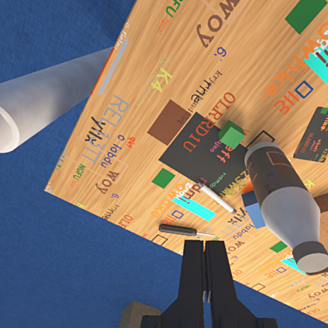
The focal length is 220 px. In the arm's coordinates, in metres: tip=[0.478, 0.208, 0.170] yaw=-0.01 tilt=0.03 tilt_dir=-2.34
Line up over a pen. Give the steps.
Pen: pixel (217, 198)
Spot straight below the gripper: (199, 105)
Gap right in the image: about 0.041 m
Gap up in the image: about -0.165 m
Image right, in the arm's axes = (cos(yaw), sin(yaw)) = (cos(-0.01), sin(-0.01)) = (1.000, -0.010)
Image up, in the arm's axes = (-sin(yaw), cos(yaw)) = (0.010, 1.000)
Move = gap right * image right + gap up * image up = 0.041 * (1.000, -0.010) + (-0.165) * (0.010, 1.000) = (0.039, -0.165) m
Target = tip + move = (0.478, 0.208) + (0.039, -0.165) = (0.517, 0.043) m
Distance to move = sqrt(0.039^2 + (-0.165)^2) = 0.170 m
Lined up already (within 0.02 m)? 0.170 >= 0.02, so no
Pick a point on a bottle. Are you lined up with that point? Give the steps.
Bottle: pixel (287, 205)
Spot straight below the gripper: (199, 105)
Gap right in the image: about 0.095 m
Gap up in the image: about -0.059 m
Image right, in the arm's axes = (cos(yaw), sin(yaw)) = (cos(-0.01), sin(-0.01)) = (1.000, -0.010)
Image up, in the arm's axes = (-sin(yaw), cos(yaw)) = (0.010, 1.000)
Move = gap right * image right + gap up * image up = 0.095 * (1.000, -0.010) + (-0.059) * (0.010, 1.000) = (0.094, -0.060) m
Target = tip + move = (0.478, 0.208) + (0.094, -0.060) = (0.572, 0.148) m
Distance to move = sqrt(0.094^2 + (-0.060)^2) = 0.112 m
Lined up (within 0.02 m)? 0.112 >= 0.02, so no
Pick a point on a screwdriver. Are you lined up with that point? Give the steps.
Screwdriver: pixel (179, 230)
Spot straight below the gripper: (199, 105)
Gap right in the image: about -0.027 m
Gap up in the image: about -0.249 m
Image right, in the arm's axes = (cos(yaw), sin(yaw)) = (cos(-0.01), sin(-0.01)) = (1.000, -0.010)
Image up, in the arm's axes = (-sin(yaw), cos(yaw)) = (0.010, 1.000)
Move = gap right * image right + gap up * image up = -0.027 * (1.000, -0.010) + (-0.249) * (0.010, 1.000) = (-0.029, -0.249) m
Target = tip + move = (0.478, 0.208) + (-0.029, -0.249) = (0.449, -0.041) m
Distance to move = sqrt((-0.029)^2 + (-0.249)^2) = 0.251 m
Lined up (within 0.02 m)? 0.251 >= 0.02, so no
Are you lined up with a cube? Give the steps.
Cube: pixel (231, 135)
Spot straight below the gripper: (199, 105)
Gap right in the image: about 0.045 m
Gap up in the image: about -0.032 m
Image right, in the arm's axes = (cos(yaw), sin(yaw)) = (cos(-0.01), sin(-0.01)) = (1.000, -0.010)
Image up, in the arm's axes = (-sin(yaw), cos(yaw)) = (0.010, 1.000)
Move = gap right * image right + gap up * image up = 0.045 * (1.000, -0.010) + (-0.032) * (0.010, 1.000) = (0.045, -0.032) m
Target = tip + move = (0.478, 0.208) + (0.045, -0.032) = (0.523, 0.176) m
Distance to move = sqrt(0.045^2 + (-0.032)^2) = 0.055 m
Lined up (within 0.02 m)? 0.055 >= 0.02, so no
